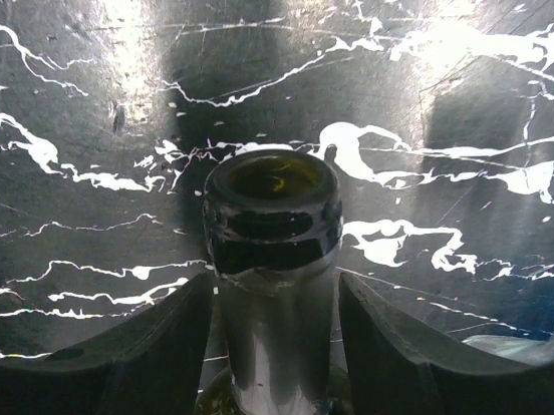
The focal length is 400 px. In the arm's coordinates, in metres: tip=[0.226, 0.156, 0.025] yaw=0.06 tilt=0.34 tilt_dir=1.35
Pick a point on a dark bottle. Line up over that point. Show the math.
Dark bottle: pixel (276, 407)
Where the gripper would land: (271, 260)
Offset right in the picture: about -0.003 m
Offset up in the picture: about -0.024 m
Picture right, in the arm's axes = (cos(yaw), sin(yaw)) = (cos(0.06), sin(0.06)) = (0.998, 0.060)
Picture up, in the arm's axes = (-sin(yaw), cos(yaw)) = (-0.060, 0.998)
Move = offset right * picture right + offset up * picture up = -0.003 * (0.998, 0.060) + (-0.024) * (-0.060, 0.998) = (-0.002, -0.024) m
New position = tip + move = (0.226, 0.156) + (-0.002, -0.024) = (0.224, 0.132) m
Distance to move = sqrt((-0.002)^2 + (-0.024)^2) = 0.024 m
Lined up before moving (within 0.02 m)? 0.024 >= 0.02, so no
